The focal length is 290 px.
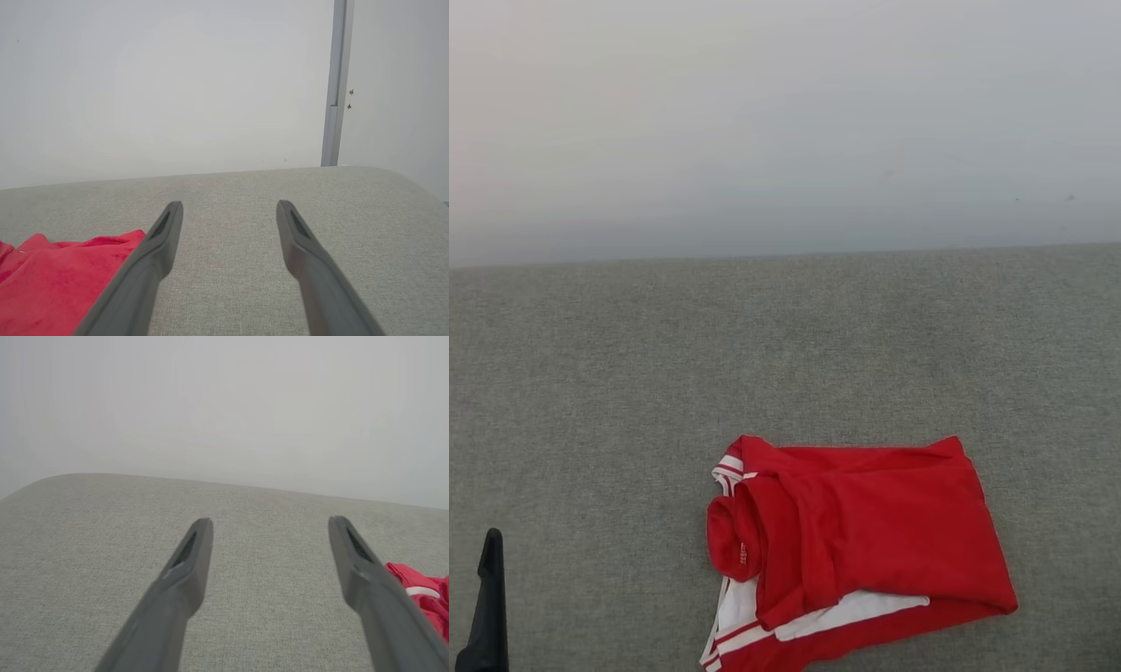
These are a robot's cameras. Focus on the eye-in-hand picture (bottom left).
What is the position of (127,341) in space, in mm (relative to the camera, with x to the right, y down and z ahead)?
(-180, -305, 557)

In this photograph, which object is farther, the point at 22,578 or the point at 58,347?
the point at 58,347

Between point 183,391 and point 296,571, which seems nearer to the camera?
point 296,571

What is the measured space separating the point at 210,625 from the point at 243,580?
0.059 m

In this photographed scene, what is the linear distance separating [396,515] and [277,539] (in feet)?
0.741

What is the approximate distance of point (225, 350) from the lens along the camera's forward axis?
54.9 centimetres

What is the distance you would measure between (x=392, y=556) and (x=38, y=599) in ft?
1.215

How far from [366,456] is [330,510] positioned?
286 millimetres

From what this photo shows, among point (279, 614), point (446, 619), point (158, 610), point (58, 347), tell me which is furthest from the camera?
point (58, 347)

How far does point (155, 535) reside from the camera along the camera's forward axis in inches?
14.53

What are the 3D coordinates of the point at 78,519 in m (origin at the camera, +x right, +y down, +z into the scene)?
(-0.182, 0.018, 0.404)

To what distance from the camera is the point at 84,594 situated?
11.45 inches

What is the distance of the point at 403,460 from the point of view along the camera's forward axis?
0.639m

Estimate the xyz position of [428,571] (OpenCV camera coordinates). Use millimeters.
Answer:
(240, 82, 316)

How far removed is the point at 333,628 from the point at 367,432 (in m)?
0.504

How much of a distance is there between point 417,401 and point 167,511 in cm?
56.9

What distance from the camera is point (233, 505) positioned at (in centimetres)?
44.5

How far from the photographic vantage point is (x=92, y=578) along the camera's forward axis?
0.308m

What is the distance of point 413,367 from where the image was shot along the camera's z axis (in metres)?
0.533

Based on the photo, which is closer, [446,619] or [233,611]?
[446,619]

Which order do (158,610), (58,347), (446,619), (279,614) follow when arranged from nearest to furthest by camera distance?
(158,610) < (446,619) < (279,614) < (58,347)

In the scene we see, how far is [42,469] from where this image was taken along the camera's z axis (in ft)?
2.340

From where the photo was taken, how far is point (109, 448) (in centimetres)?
67.5
